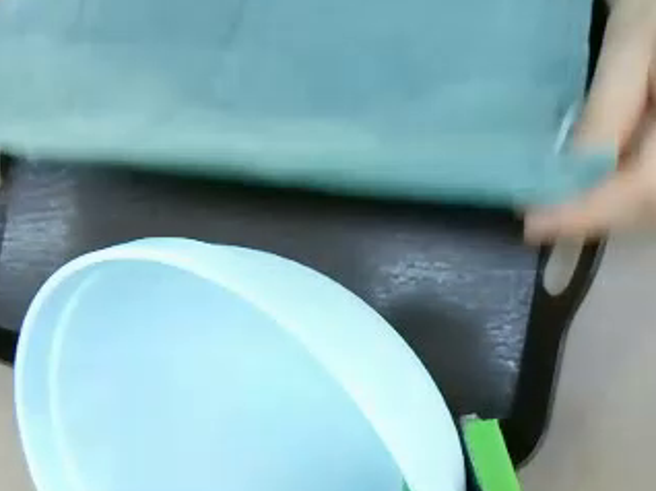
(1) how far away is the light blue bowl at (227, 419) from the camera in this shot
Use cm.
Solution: The z-distance from the camera to the light blue bowl at (227, 419) is 17.0 centimeters.
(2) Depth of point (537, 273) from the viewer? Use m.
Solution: Point (537, 273) is at a depth of 0.400 meters.
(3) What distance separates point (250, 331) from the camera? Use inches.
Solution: The range from the camera to point (250, 331) is 6.3 inches.
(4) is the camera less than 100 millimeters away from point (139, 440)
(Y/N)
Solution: N
